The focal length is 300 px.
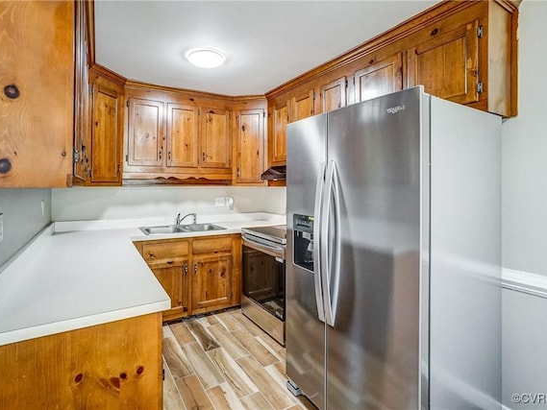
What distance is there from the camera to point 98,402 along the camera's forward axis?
1.02 meters

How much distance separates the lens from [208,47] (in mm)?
2119

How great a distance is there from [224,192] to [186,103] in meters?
1.13

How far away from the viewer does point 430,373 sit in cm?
128

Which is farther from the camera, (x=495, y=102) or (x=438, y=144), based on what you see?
(x=495, y=102)

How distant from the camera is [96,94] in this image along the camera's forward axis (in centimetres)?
248

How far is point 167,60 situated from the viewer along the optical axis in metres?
2.34

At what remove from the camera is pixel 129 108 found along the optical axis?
2809 millimetres

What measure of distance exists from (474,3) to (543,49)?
1.39 ft

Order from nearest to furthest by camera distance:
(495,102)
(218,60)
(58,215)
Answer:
(495,102)
(218,60)
(58,215)

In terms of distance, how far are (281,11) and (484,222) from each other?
1567 millimetres

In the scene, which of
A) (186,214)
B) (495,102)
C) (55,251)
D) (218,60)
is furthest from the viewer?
(186,214)

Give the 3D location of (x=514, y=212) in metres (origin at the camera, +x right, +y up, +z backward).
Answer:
(1.32, -0.04, -1.71)

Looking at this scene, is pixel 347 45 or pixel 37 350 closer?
pixel 37 350

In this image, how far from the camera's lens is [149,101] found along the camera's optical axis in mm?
2897

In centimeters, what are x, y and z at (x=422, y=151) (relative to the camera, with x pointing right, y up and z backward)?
(59, 21, -123)

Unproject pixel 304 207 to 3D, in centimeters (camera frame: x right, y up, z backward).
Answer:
(18, -2, -179)

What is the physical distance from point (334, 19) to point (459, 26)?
67cm

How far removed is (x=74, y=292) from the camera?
1.19 meters

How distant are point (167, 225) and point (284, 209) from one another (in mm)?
1325

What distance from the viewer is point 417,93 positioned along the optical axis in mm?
1219

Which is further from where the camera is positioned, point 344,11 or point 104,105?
point 104,105

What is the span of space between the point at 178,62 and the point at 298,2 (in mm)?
1152
